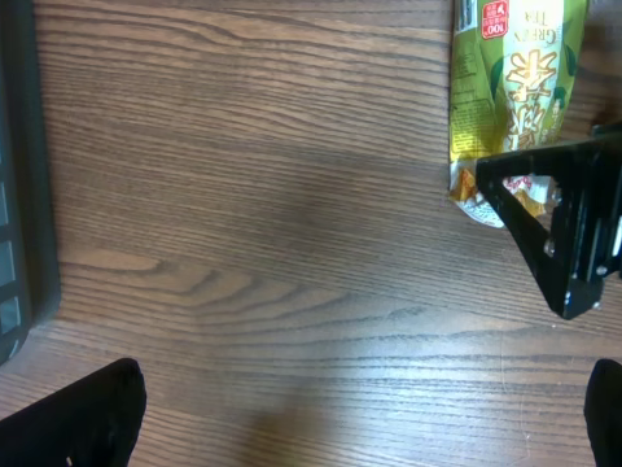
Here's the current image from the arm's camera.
1. I need to point straight at the green packet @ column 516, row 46. How much left/right, how much up/down?
Move the gripper 7.1 centimeters to the right and 6.6 centimeters up.
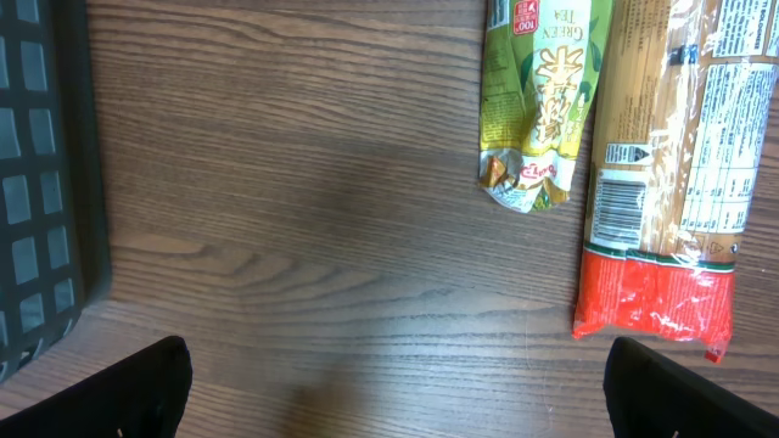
2. I need to point straight at the green packet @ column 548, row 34. How much left/right, how much up/down?
Move the gripper 7.5 centimeters to the right and 7.0 centimeters up.
